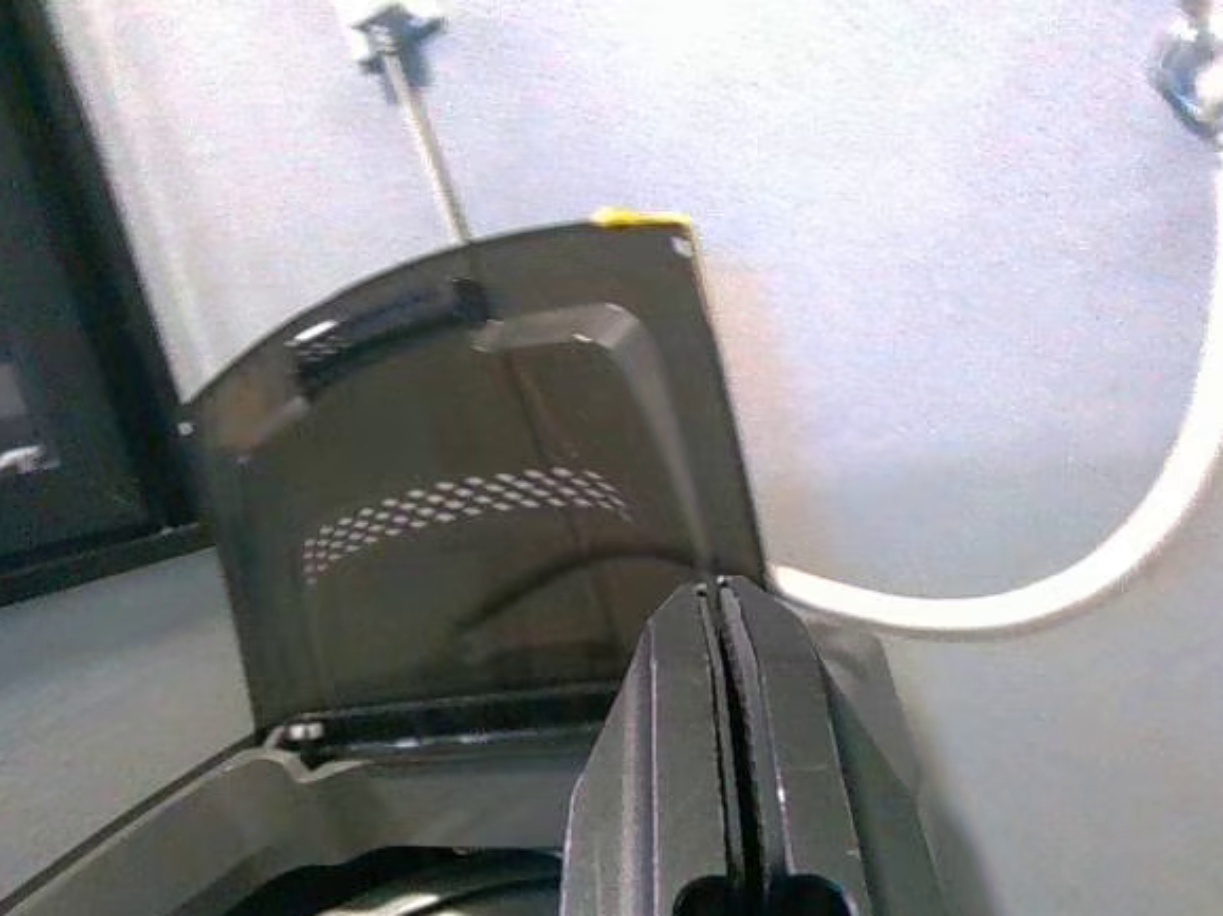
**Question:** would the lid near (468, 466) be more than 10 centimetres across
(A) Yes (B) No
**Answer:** A

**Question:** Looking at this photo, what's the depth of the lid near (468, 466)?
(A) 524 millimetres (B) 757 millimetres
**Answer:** A

